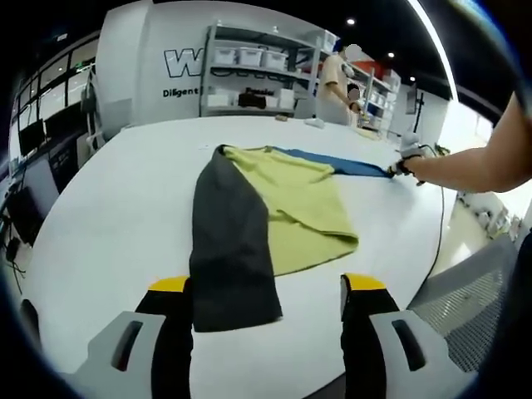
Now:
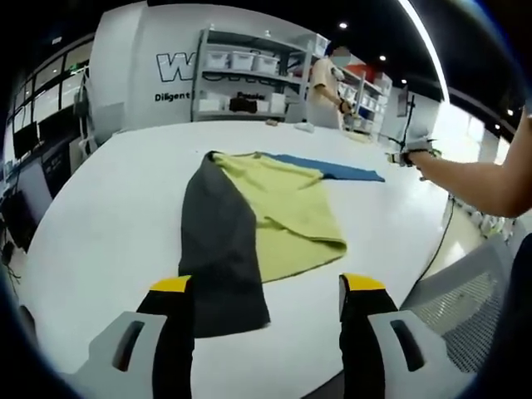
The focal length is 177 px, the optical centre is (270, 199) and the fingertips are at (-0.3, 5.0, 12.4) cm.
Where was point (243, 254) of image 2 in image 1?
[255, 247]
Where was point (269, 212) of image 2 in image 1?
[281, 205]
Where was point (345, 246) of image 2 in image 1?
[357, 240]
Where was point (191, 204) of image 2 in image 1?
[202, 198]
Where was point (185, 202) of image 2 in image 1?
[196, 195]
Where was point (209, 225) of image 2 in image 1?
[220, 218]
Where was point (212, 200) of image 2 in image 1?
[223, 193]
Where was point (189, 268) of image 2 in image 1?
[200, 262]
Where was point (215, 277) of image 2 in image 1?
[226, 270]
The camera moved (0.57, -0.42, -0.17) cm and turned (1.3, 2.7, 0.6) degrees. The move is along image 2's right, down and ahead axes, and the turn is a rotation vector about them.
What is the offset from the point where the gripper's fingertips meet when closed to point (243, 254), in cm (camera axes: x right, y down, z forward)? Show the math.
In image 1: (255, 247)
Lens distortion: small
With the camera's turn undone = (255, 247) rotated by (-1.3, -2.7, -0.6) degrees = (247, 252)
Disparity in x = 247 - 243 = 4 px, too small to triangulate
Estimated depth ~ 20.5 cm
Right of the camera ~ -3.2 cm
Down from the camera ~ 6.7 cm
Offset = (right, down, depth) - fingertips = (-3.2, 6.7, 20.5) - (-0.3, 5.0, 12.4) = (-2.9, 1.7, 8.1) cm
Between the fingers? no
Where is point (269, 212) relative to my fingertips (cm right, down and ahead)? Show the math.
In image 1: (281, 205)
Lens distortion: small
With the camera's turn undone = (281, 205) rotated by (-1.3, -2.7, -0.6) degrees = (273, 209)
Disparity in x = 273 - 269 = 4 px, too small to triangulate
Estimated depth ~ 28.8 cm
Right of the camera ~ 0.0 cm
Down from the camera ~ 2.1 cm
Offset = (right, down, depth) - fingertips = (0.0, 2.1, 28.8) - (-0.3, 5.0, 12.4) = (0.3, -2.9, 16.4) cm
Between the fingers? no
